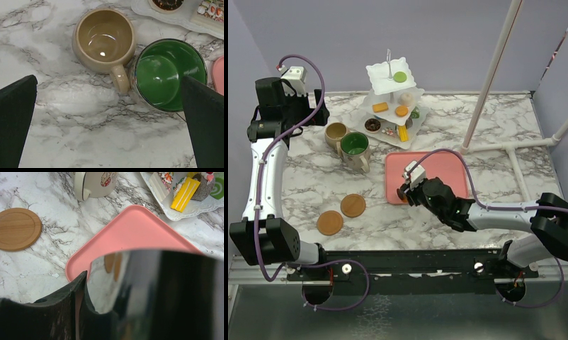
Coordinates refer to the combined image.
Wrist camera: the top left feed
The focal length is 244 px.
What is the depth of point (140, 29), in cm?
45.5
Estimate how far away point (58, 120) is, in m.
0.409
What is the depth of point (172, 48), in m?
0.364
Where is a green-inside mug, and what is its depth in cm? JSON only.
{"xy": [169, 73], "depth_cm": 42.3}
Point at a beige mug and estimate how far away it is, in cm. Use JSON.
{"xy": [103, 38], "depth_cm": 42.5}
